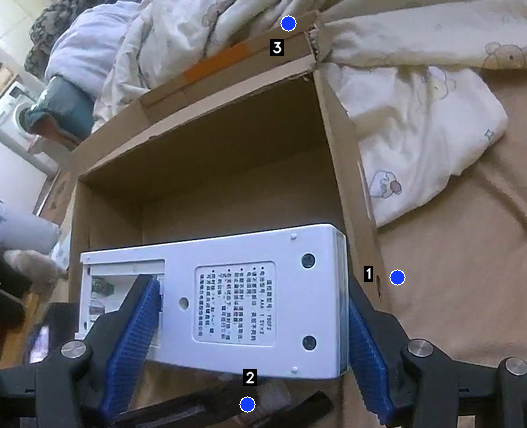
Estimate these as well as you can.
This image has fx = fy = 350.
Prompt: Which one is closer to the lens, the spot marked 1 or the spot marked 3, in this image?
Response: the spot marked 1

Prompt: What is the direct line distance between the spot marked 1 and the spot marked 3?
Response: 31.3 centimeters

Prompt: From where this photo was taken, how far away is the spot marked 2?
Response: 21.0 centimeters

